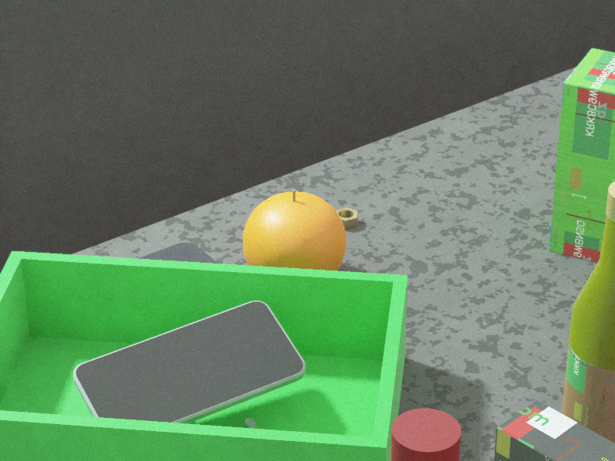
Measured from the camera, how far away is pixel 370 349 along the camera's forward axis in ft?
4.12

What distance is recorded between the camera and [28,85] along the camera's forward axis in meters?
1.62

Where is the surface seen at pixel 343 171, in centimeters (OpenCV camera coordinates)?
(3.2, -5.3, 150.7)

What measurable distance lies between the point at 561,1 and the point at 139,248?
0.84 metres

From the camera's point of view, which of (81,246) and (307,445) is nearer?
(307,445)

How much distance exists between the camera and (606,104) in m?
1.30

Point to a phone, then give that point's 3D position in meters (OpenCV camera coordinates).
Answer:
(193, 369), at (-0.081, 0.098, 1.170)

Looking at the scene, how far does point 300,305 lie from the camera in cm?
124.1

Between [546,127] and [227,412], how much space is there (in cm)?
52.3

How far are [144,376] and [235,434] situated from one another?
0.12 metres

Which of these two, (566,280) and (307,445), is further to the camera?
(566,280)

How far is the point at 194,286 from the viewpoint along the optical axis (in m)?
1.24

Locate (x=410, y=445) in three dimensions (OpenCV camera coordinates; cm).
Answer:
(4.4, 9.2, 70.9)

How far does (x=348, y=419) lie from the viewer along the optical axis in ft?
3.93

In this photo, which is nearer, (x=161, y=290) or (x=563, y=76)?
(x=161, y=290)

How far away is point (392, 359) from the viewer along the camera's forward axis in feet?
3.73

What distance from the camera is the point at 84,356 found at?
4.146ft

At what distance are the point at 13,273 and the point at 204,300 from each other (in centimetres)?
14.3
